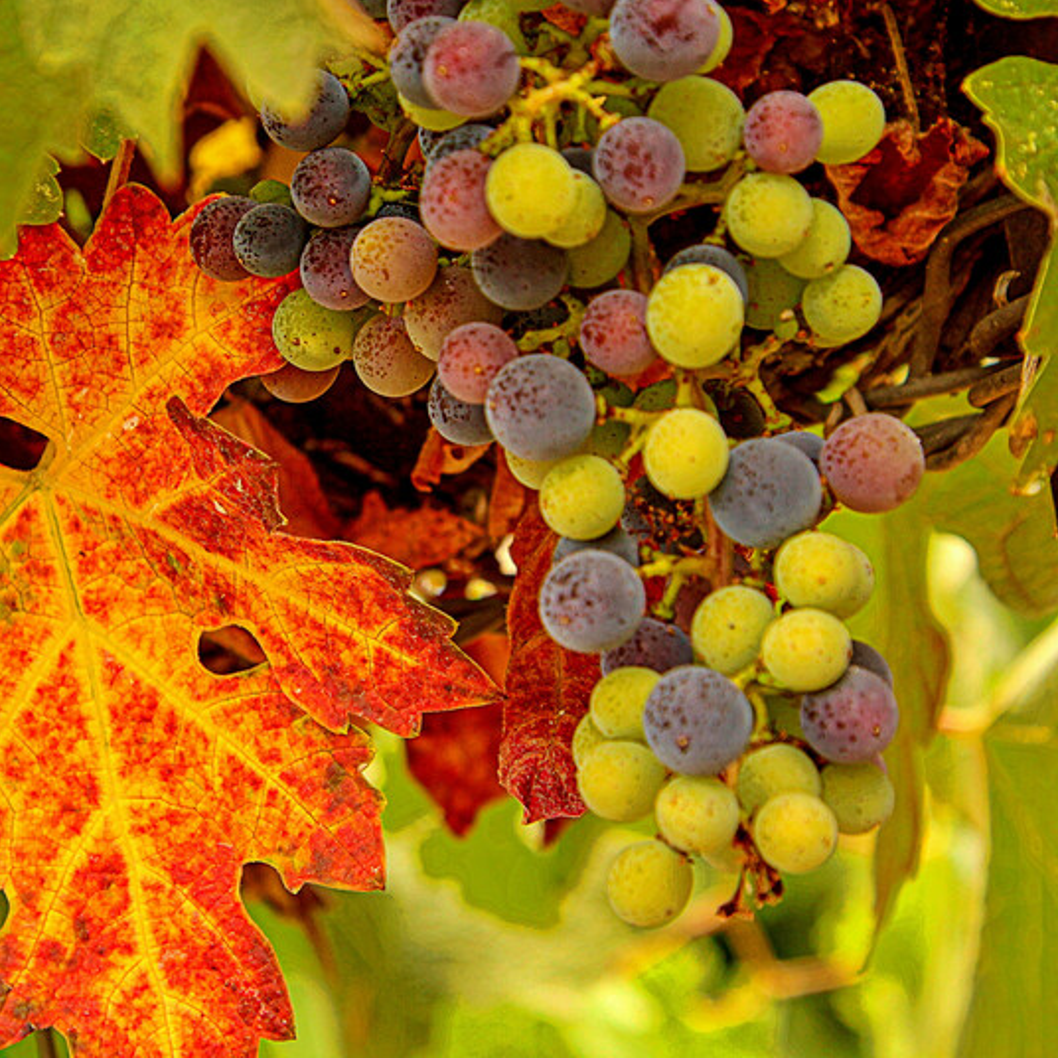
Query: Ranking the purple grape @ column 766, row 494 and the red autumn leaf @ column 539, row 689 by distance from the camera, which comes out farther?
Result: the red autumn leaf
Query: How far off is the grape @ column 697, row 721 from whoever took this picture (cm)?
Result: Estimated at 20.9 centimeters.
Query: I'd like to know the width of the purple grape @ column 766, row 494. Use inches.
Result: 0.5 inches wide.
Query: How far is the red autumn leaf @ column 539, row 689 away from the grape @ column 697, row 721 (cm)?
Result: Best guess: 7.4 centimeters.
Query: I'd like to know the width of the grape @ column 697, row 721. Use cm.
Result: I'd say 1.1 centimeters.
